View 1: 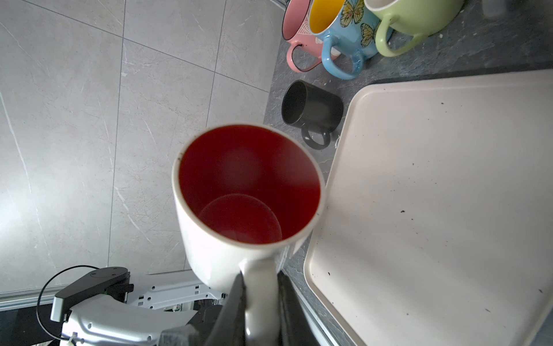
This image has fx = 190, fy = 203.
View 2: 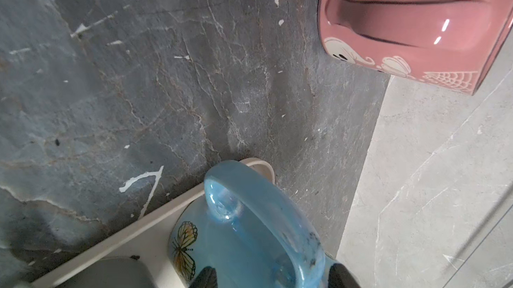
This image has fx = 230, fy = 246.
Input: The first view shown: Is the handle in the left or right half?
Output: right
